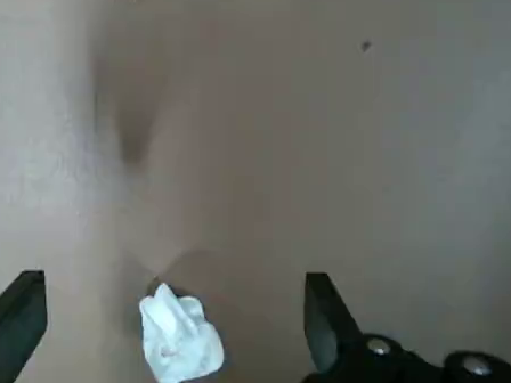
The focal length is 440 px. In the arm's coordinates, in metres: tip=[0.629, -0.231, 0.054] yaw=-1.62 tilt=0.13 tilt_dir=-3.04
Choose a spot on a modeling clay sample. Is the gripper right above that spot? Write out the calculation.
Modeling clay sample: pixel (180, 339)
Where the gripper would land: (183, 217)
Gap right in the image: about -0.001 m
Gap up in the image: about -0.056 m
Image right, in the arm's axes = (cos(yaw), sin(yaw)) = (cos(-1.62), sin(-1.62)) = (-0.049, -0.999)
Image up, in the arm's axes = (-sin(yaw), cos(yaw)) = (0.999, -0.049)
Move = gap right * image right + gap up * image up = -0.001 * (-0.049, -0.999) + (-0.056) * (0.999, -0.049) = (-0.056, 0.004) m
Goal = tip + move = (0.629, -0.231) + (-0.056, 0.004) = (0.573, -0.227) m
Length of the move = sqrt((-0.056)^2 + 0.004^2) = 0.056 m
Lined up (within 0.02 m)? 0.056 >= 0.02, so no
